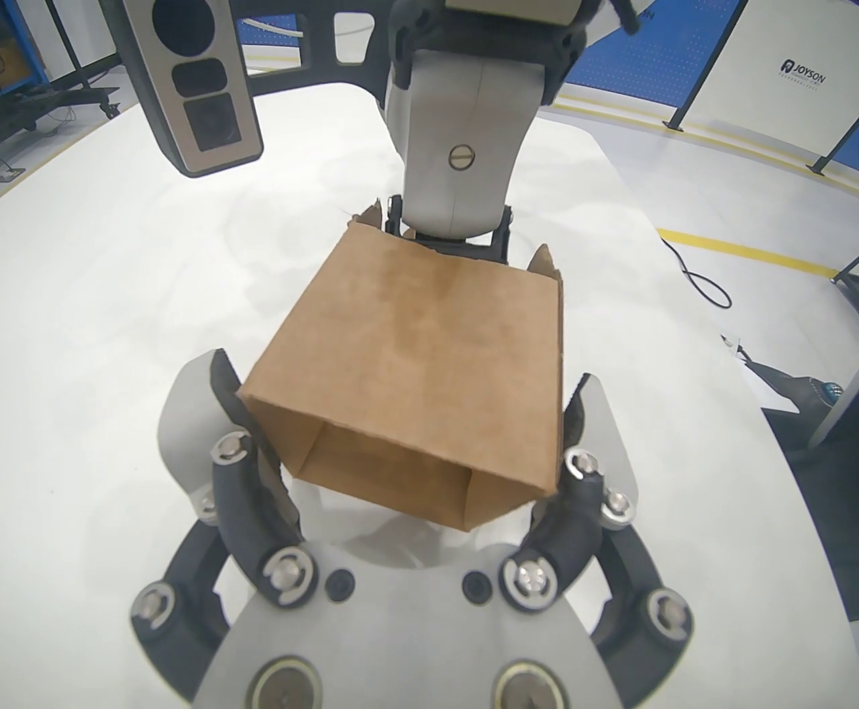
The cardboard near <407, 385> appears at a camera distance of 8.3 cm.
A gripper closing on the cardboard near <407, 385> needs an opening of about 7.9 cm.
